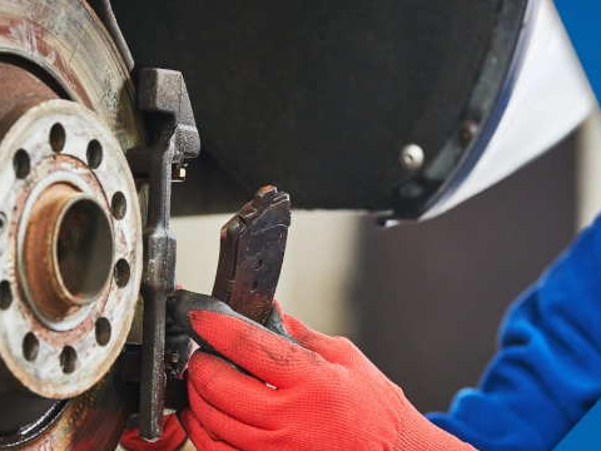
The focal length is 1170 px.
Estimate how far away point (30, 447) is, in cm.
61.9
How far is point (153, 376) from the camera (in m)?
0.662
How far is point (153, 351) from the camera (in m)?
0.658
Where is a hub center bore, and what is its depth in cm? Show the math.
Location: (66, 251)
Opposite edges: (63, 318), (70, 186)
Size in pixels = sqrt((70 - 63)^2 + (318 - 186)^2) = 132 px
Actual size: about 6.6 cm
Distance from the camera = focal length * actual size / size in pixels = 1170 * 6.6 / 132 = 58.5 cm
